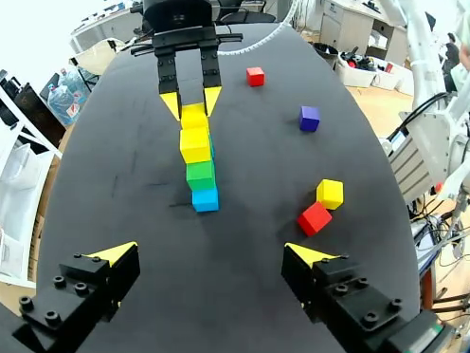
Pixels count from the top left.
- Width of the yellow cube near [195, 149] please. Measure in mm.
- The breadth of the yellow cube near [195, 149] is about 33mm.
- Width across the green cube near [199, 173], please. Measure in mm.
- The green cube near [199, 173] is approximately 33mm in width.
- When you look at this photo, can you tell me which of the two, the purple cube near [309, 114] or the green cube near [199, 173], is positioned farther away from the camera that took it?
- Comparing the purple cube near [309, 114] with the green cube near [199, 173], the object at greater depth is the purple cube.
